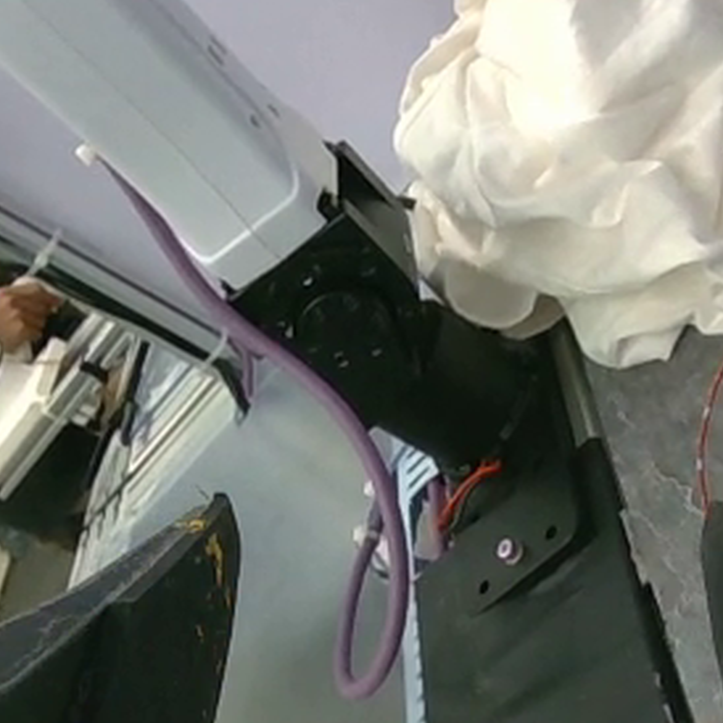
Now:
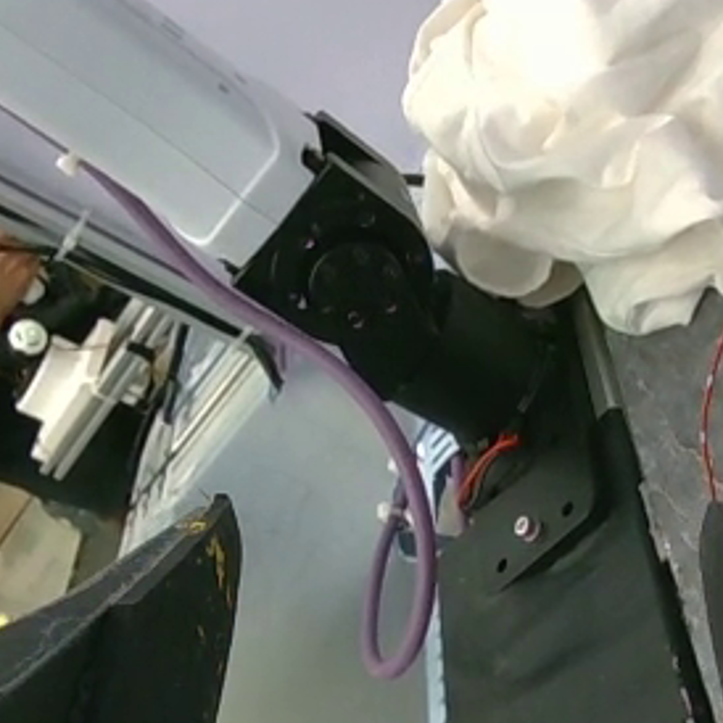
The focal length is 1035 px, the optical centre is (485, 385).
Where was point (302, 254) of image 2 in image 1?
[298, 289]
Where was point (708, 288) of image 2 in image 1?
[688, 326]
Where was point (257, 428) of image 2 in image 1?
[221, 451]
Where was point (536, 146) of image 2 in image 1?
[528, 185]
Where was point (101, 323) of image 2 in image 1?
[53, 341]
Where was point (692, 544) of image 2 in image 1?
[675, 563]
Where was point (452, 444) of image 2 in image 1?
[431, 469]
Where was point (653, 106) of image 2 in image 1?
[641, 152]
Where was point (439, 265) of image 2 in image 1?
[426, 294]
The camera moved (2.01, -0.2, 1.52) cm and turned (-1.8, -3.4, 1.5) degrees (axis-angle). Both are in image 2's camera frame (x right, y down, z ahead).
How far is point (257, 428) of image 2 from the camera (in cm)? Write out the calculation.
In image 1: (221, 451)
Lens distortion: small
Without the rotation = (221, 451) rotated by (1.8, 3.4, -1.5) degrees = (287, 424)
Parallax in x = 287 - 257 = 30 px
Pixels from centre = 287 - 485 = -198 px
Depth = (focal length * move right - pixels from centre * move ahead) / parallax = (1035 * 2.01 - (-198) * 1.52) / 30 = (2080.35 - (-300.96)) / 30 = 2381.31 / 30 = 79.4 cm
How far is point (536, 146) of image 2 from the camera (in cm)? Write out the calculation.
In image 1: (528, 185)
Lens distortion: small
Without the rotation = (528, 185) rotated by (1.8, 3.4, -1.5) degrees = (584, 148)
Parallax in x = 584 - 536 = 48 px
Pixels from centre = 584 - 485 = 99 px
Depth = (focal length * move right - pixels from centre * move ahead) / parallax = (1035 * 2.01 - 99 * 1.52) / 48 = (2080.35 - 150.48) / 48 = 1929.87 / 48 = 40.2 cm
